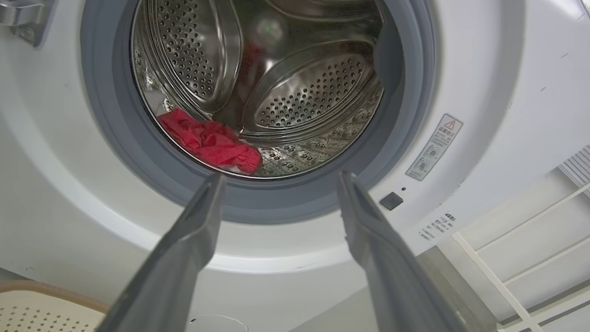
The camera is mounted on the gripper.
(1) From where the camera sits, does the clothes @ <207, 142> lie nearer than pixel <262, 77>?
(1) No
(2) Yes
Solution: 2
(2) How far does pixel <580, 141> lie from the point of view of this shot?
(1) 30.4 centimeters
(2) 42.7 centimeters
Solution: 1
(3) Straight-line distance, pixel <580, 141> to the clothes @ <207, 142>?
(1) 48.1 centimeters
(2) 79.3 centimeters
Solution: 1
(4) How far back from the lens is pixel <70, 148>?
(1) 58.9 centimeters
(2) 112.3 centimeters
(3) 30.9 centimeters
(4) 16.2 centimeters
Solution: 3
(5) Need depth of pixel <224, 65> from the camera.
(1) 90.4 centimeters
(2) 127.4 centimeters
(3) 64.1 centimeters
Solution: 3
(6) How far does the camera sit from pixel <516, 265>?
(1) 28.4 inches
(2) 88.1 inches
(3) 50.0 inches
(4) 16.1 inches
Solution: 2
